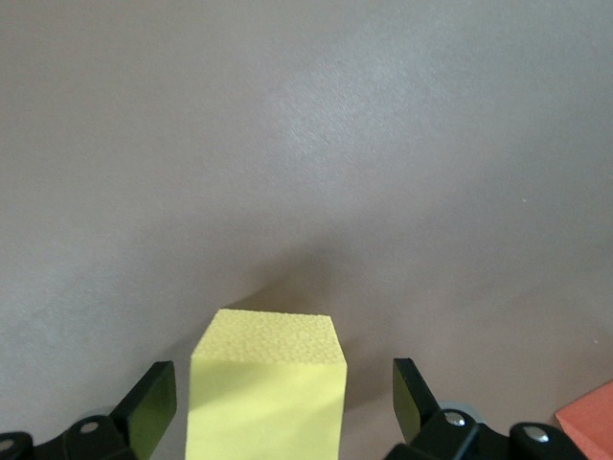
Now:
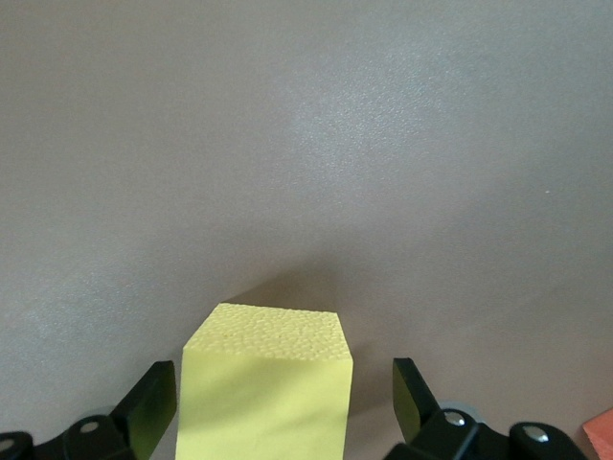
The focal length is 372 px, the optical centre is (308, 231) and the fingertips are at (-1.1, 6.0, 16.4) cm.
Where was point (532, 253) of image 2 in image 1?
[514, 251]
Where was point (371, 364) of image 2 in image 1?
[360, 359]
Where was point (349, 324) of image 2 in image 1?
[339, 320]
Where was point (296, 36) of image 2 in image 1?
[282, 39]
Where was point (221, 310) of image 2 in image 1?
[222, 317]
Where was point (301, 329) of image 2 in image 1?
[298, 333]
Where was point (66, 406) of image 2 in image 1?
[65, 406]
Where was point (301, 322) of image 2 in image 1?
[297, 326]
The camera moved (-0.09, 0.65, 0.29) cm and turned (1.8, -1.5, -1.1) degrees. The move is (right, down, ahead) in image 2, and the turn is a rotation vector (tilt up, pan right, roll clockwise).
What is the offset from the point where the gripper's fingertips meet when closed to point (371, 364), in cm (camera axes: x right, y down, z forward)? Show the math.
Match in image 1: (360, 359)
Lens distortion: small
Without the rotation = (360, 359) rotated by (-1.8, 1.5, 1.1) degrees = (368, 374)
Parallax in y = 374 - 364 = 10 px
Pixels from centre = 374 - 231 = 143 px
Depth = (focal length × move down - pixels from centre × move ahead) / parallax = (372 × 0.65 - 143 × 0.29) / 10 = (241.8 - 41.47) / 10 = 200.33 / 10 = 20.0 cm
Right of the camera = (x - centre x) × depth / focal length = (371 - 308) × 20.0 / 372 = 3.4 cm
Down from the camera = (y - centre y) × depth / focal length = (364 - 231) × 20.0 / 372 = 7.2 cm
Offset = (right, down, depth) - fingertips = (3.4, 7.2, 20.0) - (-1.1, 6.0, 16.4) = (4.5, 1.2, 3.6) cm
Would closing now pinch that exact spot? no
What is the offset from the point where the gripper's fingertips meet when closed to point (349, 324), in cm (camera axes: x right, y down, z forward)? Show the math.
Match in image 1: (339, 320)
Lens distortion: small
Without the rotation = (339, 320) rotated by (-1.8, 1.5, 1.1) degrees = (347, 333)
Parallax in y = 333 - 324 = 9 px, too small to triangulate
Depth ≈ 18.9 cm
Right of the camera = (x - centre x) × depth / focal length = (349 - 308) × 18.9 / 372 = 2.1 cm
Down from the camera = (y - centre y) × depth / focal length = (324 - 231) × 18.9 / 372 = 4.7 cm
Offset = (right, down, depth) - fingertips = (2.1, 4.7, 18.9) - (-1.1, 6.0, 16.4) = (3.2, -1.3, 2.5) cm
Would closing now pinch that exact spot? no
